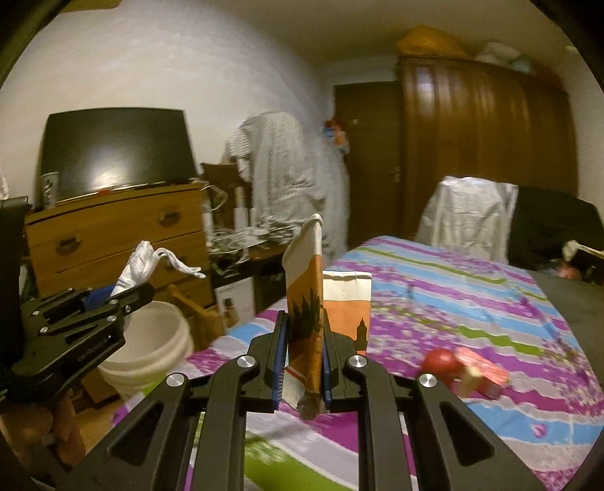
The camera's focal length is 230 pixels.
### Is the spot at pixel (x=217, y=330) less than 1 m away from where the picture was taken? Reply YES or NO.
YES

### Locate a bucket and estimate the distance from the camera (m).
(x=151, y=340), 0.506 m

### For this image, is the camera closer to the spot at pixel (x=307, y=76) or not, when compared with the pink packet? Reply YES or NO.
NO

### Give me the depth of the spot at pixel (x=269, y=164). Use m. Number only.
1.452

